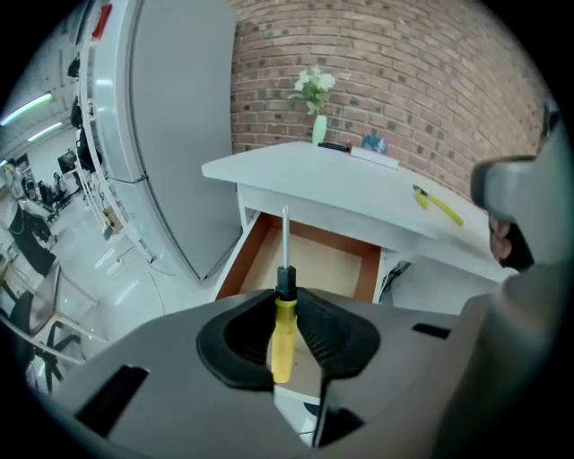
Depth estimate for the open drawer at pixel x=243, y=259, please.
30 centimetres
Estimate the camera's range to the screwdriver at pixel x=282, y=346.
10 centimetres
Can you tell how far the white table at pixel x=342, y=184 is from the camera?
17 centimetres
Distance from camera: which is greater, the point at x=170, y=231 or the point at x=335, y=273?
The point at x=170, y=231
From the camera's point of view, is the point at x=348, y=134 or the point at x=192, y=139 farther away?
The point at x=348, y=134
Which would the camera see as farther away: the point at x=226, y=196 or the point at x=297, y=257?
The point at x=226, y=196
